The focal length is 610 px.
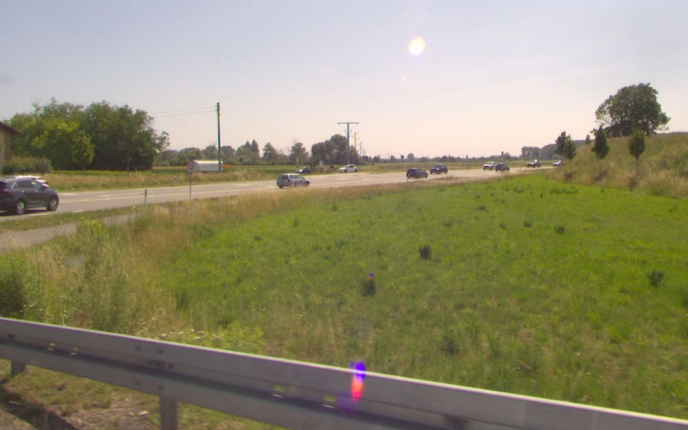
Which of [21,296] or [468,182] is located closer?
[21,296]

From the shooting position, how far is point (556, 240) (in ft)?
82.5

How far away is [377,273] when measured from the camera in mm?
18437

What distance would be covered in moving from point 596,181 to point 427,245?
2184 inches

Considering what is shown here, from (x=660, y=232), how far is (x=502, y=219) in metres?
8.47

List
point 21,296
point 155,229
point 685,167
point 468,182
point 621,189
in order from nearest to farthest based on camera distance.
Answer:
point 21,296 → point 155,229 → point 685,167 → point 621,189 → point 468,182

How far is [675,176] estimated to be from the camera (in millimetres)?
54537

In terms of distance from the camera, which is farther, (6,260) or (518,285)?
(518,285)

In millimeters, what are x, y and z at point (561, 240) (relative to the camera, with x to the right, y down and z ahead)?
(8945, 991, 24738)

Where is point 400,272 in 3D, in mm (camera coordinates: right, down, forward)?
(1736, 1656, 18690)

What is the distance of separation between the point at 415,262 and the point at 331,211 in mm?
19479

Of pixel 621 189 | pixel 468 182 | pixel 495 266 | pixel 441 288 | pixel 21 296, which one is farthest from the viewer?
pixel 468 182

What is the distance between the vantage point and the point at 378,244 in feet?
79.1

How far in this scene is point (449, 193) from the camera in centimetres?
5769

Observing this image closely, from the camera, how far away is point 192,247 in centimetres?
2393

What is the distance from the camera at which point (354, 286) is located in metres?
16.8

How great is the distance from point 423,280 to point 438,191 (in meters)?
43.3

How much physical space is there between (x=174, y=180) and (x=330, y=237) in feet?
150

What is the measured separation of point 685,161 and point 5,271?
2361 inches

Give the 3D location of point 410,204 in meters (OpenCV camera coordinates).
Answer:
(4.92, -0.77, 44.34)

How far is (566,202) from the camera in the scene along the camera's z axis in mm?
46119

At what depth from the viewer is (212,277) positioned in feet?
59.7

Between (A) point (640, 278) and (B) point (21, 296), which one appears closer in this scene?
(B) point (21, 296)
